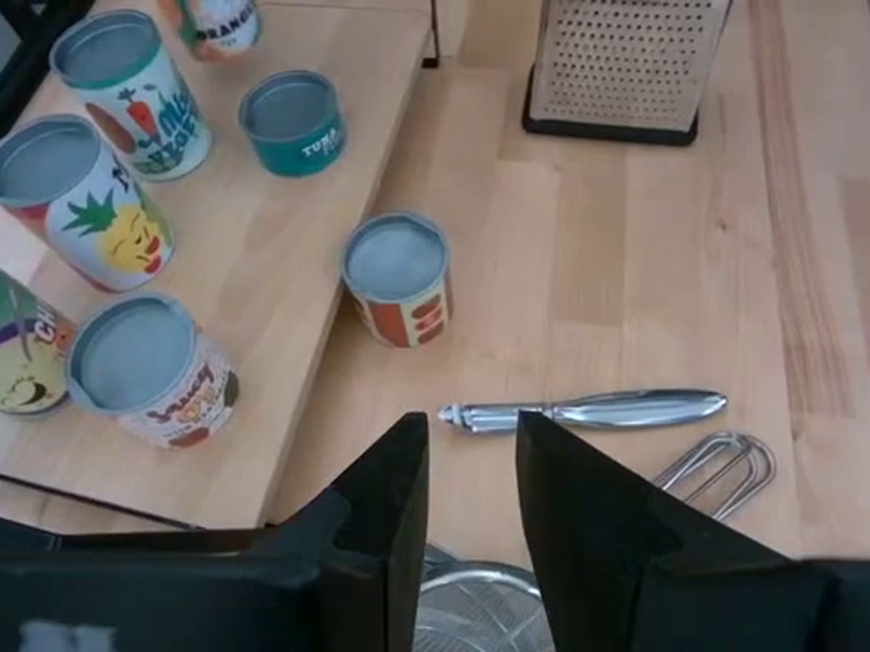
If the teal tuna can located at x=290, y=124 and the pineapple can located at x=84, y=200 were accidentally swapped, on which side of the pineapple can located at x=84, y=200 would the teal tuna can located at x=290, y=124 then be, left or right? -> Left
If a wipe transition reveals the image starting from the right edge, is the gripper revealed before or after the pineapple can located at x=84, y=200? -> Before
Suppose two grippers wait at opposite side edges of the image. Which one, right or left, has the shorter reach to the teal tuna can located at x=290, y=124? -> Left
